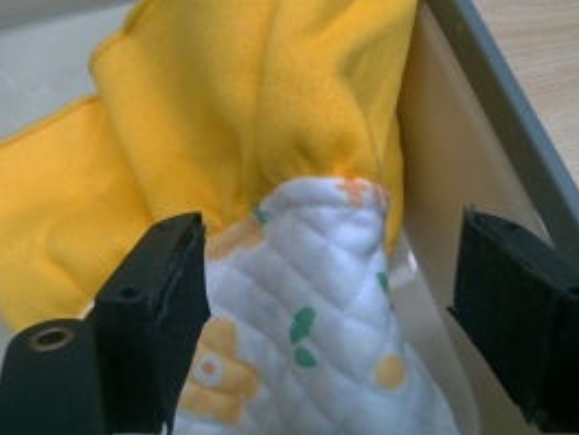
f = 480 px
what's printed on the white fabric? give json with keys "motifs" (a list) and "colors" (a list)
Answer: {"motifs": ["flowers", "leaves", "dots"], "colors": ["orange-yellow", "green"]}
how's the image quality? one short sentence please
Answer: the photo is a bit soft and low-res, but the main things are easy to make out.
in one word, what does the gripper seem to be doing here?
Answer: grasping
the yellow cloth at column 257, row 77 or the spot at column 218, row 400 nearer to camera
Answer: The yellow cloth at column 257, row 77 is closer.
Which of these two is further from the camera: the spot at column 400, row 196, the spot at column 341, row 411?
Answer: I'd go with the spot at column 400, row 196.
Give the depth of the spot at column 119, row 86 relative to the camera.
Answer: 5.9 inches or so.
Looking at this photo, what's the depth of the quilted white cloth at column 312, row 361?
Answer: 4.2 inches or so.
